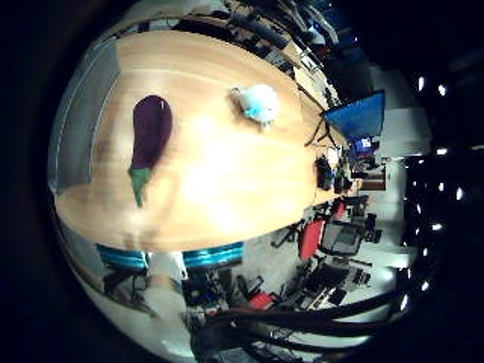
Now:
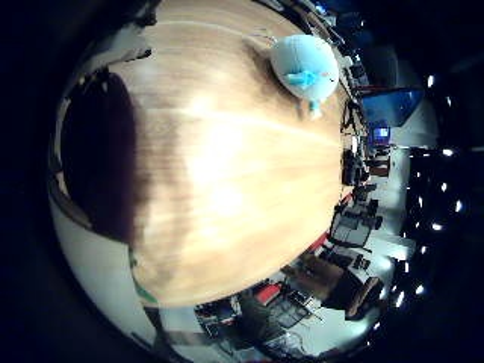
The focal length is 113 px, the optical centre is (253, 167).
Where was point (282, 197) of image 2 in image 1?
[246, 173]
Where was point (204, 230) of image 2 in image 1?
[202, 179]
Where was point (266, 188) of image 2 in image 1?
[236, 165]
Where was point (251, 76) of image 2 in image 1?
[231, 111]
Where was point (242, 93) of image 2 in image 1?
[226, 120]
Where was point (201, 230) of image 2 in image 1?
[201, 179]
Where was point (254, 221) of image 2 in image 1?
[229, 183]
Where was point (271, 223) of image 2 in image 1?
[240, 188]
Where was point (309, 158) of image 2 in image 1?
[267, 155]
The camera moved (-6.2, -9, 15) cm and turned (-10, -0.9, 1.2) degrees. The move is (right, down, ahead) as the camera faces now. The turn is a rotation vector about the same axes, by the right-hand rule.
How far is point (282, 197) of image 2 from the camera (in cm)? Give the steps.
Same point in image 1: (246, 173)
Lens distortion: small
Without the rotation = (246, 173) rotated by (10, 0.9, -1.2) degrees = (248, 153)
Parallax in y = 153 - 197 = -44 px
Pixels from centre = 153 - 167 = -14 px
Depth = (focal length * move down - pixels from centre * move ahead) / parallax = (113 * (-9) - (-14) * 15) / (-44) = (-1017 - (-210)) / (-44) = -807 / (-44) = 18.3 cm
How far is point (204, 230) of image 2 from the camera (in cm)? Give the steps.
Same point in image 1: (202, 179)
Lens distortion: too large to triangulate
Estimated depth: about 11.9 cm
